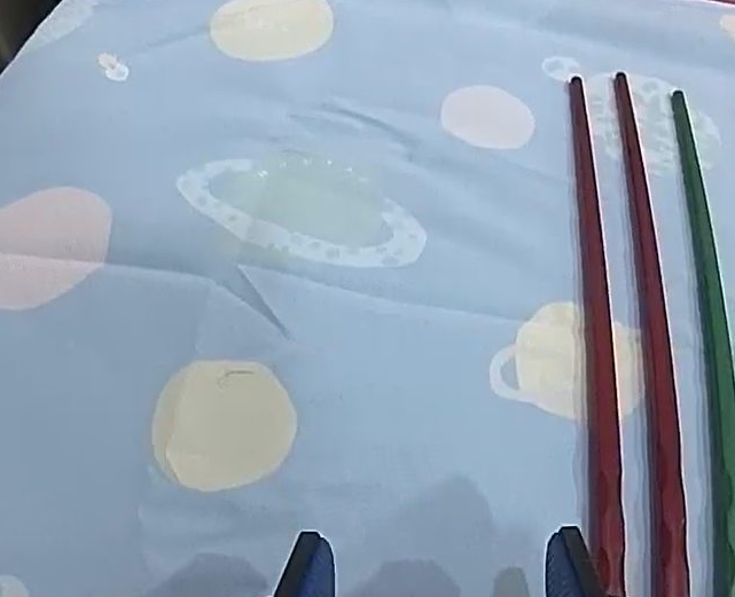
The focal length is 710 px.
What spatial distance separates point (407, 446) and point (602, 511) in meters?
0.047

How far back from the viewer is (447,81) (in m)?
0.230

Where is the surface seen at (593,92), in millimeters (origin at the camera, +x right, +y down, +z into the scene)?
(77, -73, 229)

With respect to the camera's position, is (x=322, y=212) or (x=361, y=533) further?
(x=322, y=212)

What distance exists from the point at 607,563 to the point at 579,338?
0.194ft

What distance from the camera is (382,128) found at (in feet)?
0.711

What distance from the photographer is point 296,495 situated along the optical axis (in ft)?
0.502

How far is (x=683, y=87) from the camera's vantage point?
9.15 inches

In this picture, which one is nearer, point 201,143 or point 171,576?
point 171,576

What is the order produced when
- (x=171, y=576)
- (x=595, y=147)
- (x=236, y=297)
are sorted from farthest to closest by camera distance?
(x=595, y=147)
(x=236, y=297)
(x=171, y=576)

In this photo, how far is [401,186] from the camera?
203 mm

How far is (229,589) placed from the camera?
14.1cm

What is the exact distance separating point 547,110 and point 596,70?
0.033 meters

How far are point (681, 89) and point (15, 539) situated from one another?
25.3cm

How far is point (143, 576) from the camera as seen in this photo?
0.467 feet

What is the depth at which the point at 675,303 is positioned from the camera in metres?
0.181

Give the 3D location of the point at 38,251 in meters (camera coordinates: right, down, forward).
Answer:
(-0.097, -0.015, 0.192)

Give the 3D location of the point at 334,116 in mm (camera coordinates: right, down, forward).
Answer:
(-11, -58, 220)

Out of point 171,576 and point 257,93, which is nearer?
point 171,576

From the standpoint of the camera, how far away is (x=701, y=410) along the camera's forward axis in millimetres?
163

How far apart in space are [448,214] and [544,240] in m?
0.028

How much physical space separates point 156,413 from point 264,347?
0.103 ft

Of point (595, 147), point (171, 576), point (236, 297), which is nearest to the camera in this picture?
point (171, 576)
